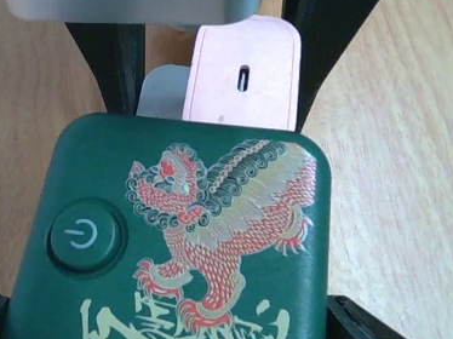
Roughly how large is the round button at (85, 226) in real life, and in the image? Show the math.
True size ≈ 1.3 cm
Edges: (85, 200), (85, 271)
Size in the image = 271 − 200 = 71 px
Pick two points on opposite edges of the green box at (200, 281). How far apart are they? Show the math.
True size ≈ 5.4 cm
Edges: (22, 263), (326, 294)
Size in the image = √((326 − 22)² + (294 − 263)²) = 306 px
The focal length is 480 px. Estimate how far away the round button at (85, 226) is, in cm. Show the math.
Distance = focal length × true size ÷ size in the image = 480 × 1.3 ÷ 71 = 8.8 cm
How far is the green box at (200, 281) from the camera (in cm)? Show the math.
Distance = focal length × true size ÷ size in the image = 480 × 5.4 ÷ 306 = 8.5 cm
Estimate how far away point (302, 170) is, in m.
0.09
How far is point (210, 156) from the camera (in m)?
0.09
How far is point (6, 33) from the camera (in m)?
0.22
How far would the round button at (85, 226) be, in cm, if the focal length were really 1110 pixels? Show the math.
Distance = focal length × true size ÷ size in the image = 1110 × 1.3 ÷ 71 = 20.3 cm
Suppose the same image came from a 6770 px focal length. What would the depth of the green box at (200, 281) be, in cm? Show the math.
Distance = focal length × true size ÷ size in the image = 6770 × 5.4 ÷ 306 = 119.5 cm
